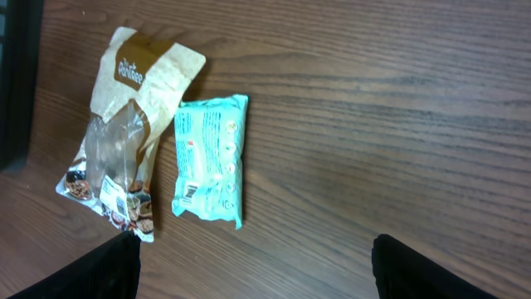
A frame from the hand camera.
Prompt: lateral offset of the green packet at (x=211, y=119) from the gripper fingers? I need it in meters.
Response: 0.050 to the left

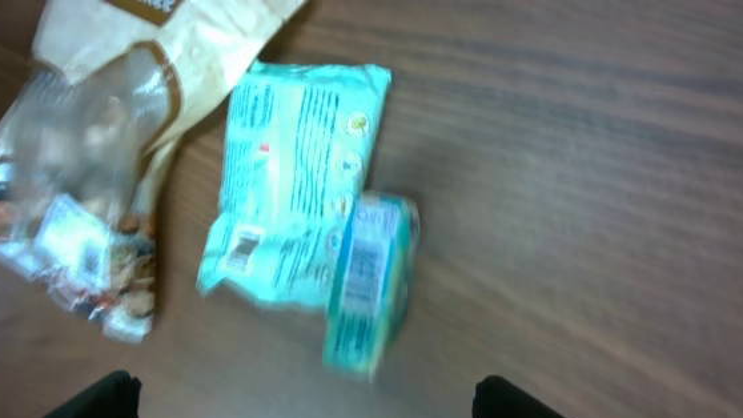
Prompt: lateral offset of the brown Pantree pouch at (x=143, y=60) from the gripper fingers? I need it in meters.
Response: 0.087 to the left

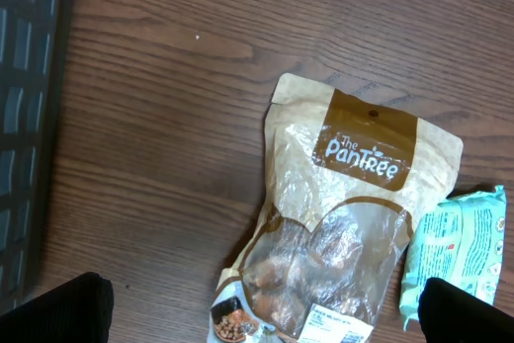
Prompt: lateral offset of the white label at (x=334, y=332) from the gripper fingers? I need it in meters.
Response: 0.057 to the right

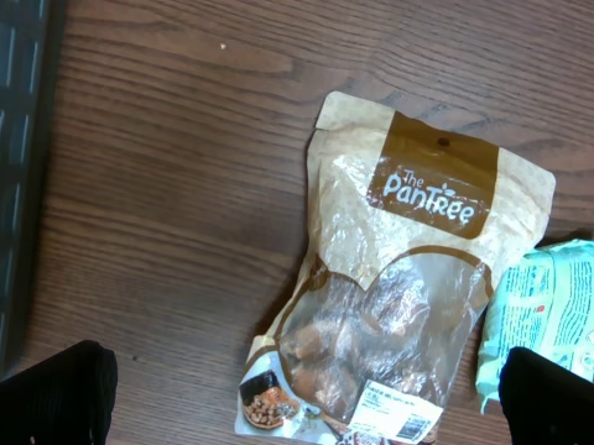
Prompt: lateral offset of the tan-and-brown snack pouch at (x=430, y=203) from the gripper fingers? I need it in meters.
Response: 0.074 to the right

